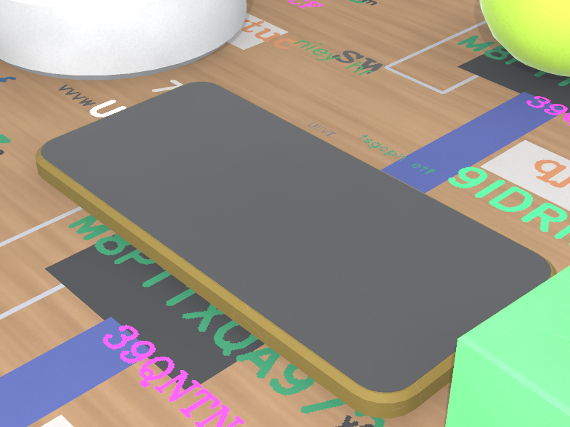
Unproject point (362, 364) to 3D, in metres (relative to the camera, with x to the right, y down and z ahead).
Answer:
(0.018, 0.036, 0.230)

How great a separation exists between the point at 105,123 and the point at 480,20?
0.176 meters

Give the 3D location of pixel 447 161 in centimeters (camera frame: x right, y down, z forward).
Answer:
(5.4, -1.7, 31.9)

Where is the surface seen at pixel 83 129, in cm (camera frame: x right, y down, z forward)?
(-6.7, -2.8, 32.0)

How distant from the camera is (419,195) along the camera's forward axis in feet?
0.944

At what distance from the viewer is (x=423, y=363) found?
0.754 feet

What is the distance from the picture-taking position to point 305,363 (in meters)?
0.234

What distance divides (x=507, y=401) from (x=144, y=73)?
224 mm

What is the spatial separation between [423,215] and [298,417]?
0.262ft

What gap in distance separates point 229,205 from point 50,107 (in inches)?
4.00

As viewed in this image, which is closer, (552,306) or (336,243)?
(552,306)

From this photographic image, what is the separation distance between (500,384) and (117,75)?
0.731ft

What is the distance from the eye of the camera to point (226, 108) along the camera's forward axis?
331 mm

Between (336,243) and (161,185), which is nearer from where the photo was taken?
(336,243)

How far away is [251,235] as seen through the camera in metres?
0.272

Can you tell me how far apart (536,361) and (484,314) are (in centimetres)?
6.1

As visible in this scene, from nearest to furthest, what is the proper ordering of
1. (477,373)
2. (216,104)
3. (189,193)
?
(477,373) < (189,193) < (216,104)

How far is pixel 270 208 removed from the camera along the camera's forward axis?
28.2cm

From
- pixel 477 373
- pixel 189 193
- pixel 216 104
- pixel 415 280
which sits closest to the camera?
pixel 477 373

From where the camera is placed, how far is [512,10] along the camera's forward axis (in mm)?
340

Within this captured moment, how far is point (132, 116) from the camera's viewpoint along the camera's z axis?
327 millimetres

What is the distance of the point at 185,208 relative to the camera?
28.2 centimetres
